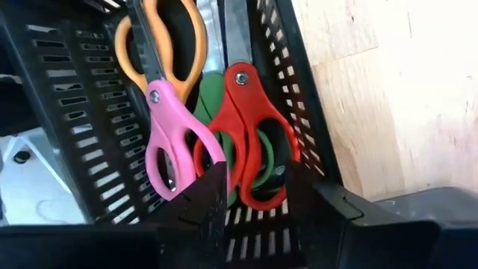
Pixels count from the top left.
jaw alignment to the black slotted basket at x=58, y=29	Left by 9.7 centimetres, up by 6.2 centimetres
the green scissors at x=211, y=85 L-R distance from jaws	Left by 2.4 centimetres
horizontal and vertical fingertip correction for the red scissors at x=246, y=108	Left by 0.6 centimetres, up by 2.5 centimetres
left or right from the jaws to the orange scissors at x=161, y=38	Left
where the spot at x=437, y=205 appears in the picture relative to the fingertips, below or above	Below
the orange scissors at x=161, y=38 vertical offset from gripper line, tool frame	Up by 5.7 centimetres
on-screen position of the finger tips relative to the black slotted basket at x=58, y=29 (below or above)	Below
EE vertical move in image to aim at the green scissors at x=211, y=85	Up
